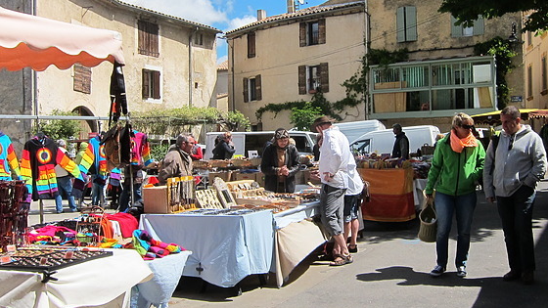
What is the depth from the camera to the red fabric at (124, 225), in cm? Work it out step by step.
Opposite edges: (107, 219), (137, 219)
Physical span across the view: about 29.9 cm
Span in the image = 137 - 107 = 30 px
Focal length: about 590 px
Distance from the camera = focal length * physical span / span in the image = 590 * 29.9 / 30 = 588.0 cm
